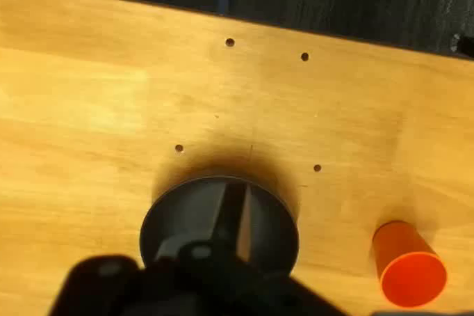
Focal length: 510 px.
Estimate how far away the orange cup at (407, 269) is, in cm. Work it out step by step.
Real size ~ 10.2 cm
Edges: (379, 227), (428, 301)
Size in pixels = sqrt((428 - 379)**2 + (301 - 227)**2) = 89 px
Depth = focal length * real size / size in pixels = 510 * 10.2 / 89 = 58.4 cm
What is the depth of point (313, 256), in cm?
64.5
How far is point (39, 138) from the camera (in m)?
0.57
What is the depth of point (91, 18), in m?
0.52
